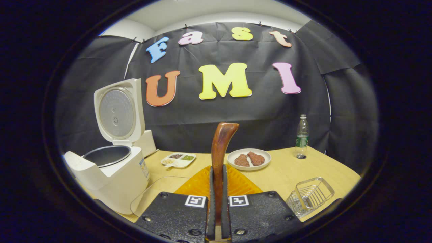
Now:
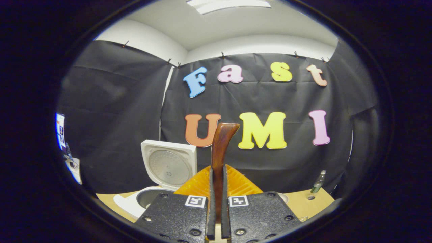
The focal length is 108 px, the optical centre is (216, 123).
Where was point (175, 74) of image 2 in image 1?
[139, 48]
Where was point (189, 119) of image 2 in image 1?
[149, 81]
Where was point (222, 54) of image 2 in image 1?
[185, 25]
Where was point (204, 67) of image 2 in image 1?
[166, 37]
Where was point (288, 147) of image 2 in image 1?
[253, 94]
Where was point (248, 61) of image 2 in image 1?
[210, 28]
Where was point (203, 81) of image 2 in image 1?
[164, 47]
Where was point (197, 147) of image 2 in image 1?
[157, 106]
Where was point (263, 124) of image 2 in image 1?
[223, 73]
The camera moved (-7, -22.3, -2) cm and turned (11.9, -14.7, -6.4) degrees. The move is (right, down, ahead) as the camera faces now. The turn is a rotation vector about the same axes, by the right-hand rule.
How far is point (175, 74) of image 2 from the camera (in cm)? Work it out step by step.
In image 1: (139, 48)
Lens distortion: too large to triangulate
Depth ~ 101.3 cm
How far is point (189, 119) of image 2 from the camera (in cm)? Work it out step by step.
In image 1: (149, 81)
Lens distortion: too large to triangulate
Depth ~ 86.4 cm
